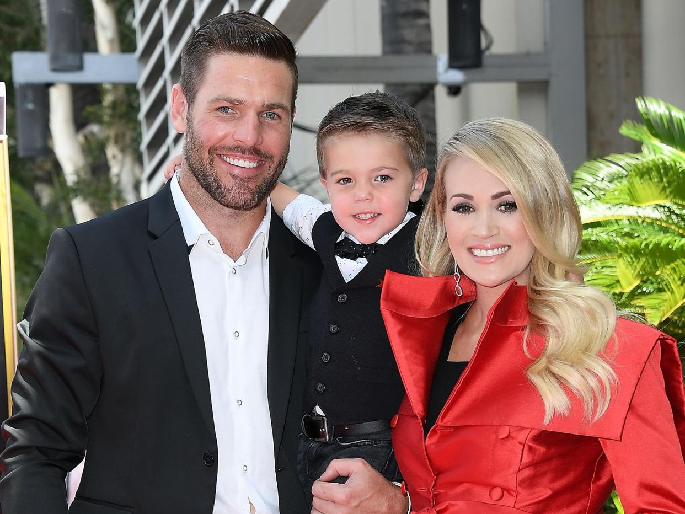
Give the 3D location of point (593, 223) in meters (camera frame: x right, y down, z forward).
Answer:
(1.47, -0.20, 5.12)

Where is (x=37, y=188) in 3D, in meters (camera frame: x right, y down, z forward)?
(-7.31, -1.63, 20.88)

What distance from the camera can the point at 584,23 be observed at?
26.2ft

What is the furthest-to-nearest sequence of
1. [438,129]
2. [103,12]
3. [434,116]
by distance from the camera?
[103,12]
[438,129]
[434,116]

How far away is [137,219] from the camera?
2.97m

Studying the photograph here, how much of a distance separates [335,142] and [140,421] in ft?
4.04

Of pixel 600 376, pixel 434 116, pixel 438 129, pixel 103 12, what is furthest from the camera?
pixel 103 12

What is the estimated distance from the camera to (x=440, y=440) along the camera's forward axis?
8.64ft

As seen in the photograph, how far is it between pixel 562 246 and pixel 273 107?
112 centimetres

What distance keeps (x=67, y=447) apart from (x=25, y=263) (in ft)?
40.7

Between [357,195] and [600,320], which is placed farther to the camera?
[357,195]

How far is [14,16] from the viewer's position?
18953 mm

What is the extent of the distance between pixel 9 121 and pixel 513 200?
18006mm

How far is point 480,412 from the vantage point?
256 centimetres

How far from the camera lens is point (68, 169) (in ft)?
59.1

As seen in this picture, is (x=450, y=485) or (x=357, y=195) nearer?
(x=450, y=485)

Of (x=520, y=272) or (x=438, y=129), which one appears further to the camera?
(x=438, y=129)

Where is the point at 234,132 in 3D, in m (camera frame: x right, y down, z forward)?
(-0.37, -0.43, 3.02)

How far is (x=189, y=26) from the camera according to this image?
8875 mm

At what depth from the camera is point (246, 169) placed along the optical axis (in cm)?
302

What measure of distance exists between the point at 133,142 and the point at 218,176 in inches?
620

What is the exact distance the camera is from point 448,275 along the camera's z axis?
2.98m

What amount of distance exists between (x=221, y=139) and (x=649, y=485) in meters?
1.75
